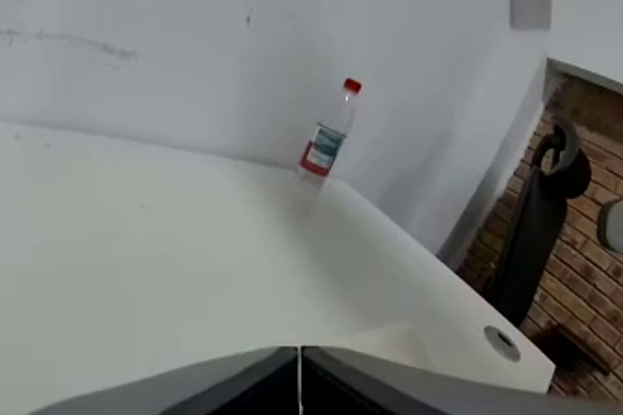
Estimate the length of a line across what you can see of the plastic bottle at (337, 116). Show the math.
Real size ≈ 19.8 cm
Endpoints: (311, 173), (354, 81)
Apparent size = √((354 − 311)² + (173 − 81)²) = 102 px
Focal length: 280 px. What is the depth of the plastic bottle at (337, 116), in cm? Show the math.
Depth = focal length × real size / apparent size = 280 × 19.8 / 102 = 54.4 cm
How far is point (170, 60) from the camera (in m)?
0.417
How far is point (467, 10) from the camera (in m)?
0.657
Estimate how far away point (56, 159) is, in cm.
30.5
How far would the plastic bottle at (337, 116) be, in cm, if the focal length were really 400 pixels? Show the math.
Depth = focal length × real size / apparent size = 400 × 19.8 / 102 = 77.6 cm
